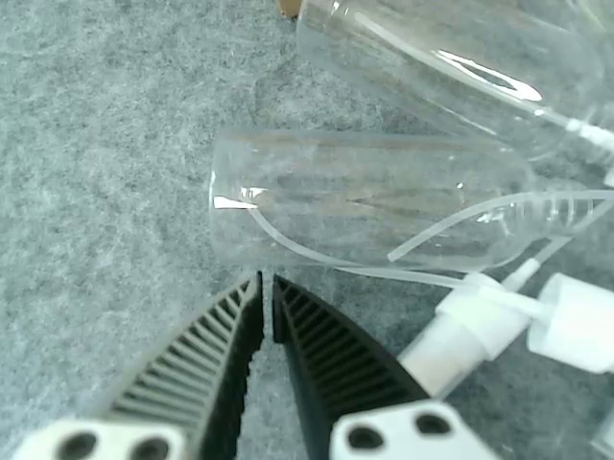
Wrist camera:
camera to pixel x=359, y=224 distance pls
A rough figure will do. 151 mm
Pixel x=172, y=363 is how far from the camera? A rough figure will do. 95 mm
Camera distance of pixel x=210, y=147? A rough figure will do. 169 mm
